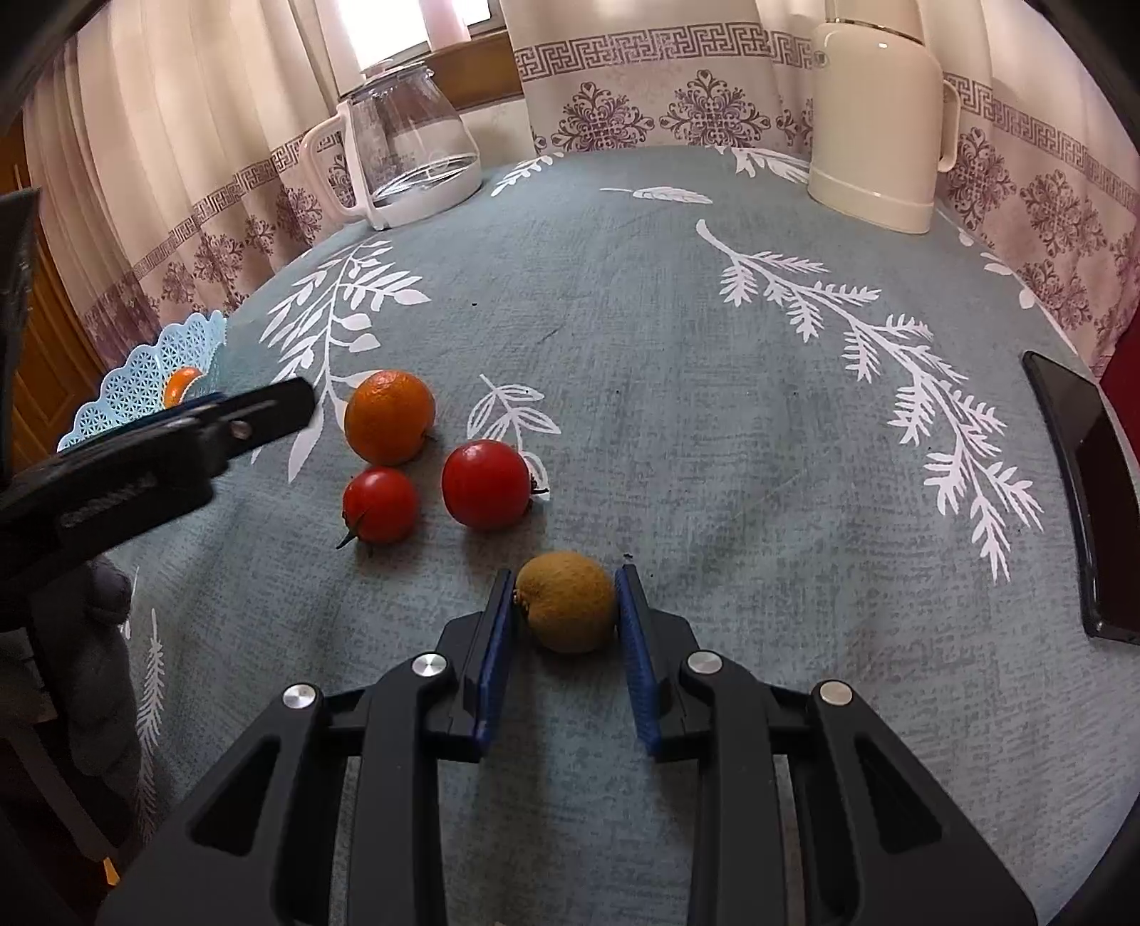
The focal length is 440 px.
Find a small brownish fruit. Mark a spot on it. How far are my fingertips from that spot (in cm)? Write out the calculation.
Where the fingertips would meet: at (569, 591), depth ≈ 12.9 cm
Small brownish fruit: at (563, 592), depth ≈ 10.5 cm
Forward = object depth − fingertip depth = 10.5 − 12.9 = -2.4 cm
Right of the fingertips ≈ -0.2 cm
Down from the fingertips ≈ -0.6 cm
Distance = √(forward² + right² + down²) = √((-2.4)² + (-0.2)² + (-0.6)²) = 2.5 cm
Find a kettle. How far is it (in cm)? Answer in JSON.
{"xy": [410, 149], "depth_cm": 38.4}
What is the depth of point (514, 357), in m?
0.203
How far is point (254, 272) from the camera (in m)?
0.677
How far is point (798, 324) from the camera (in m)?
0.180
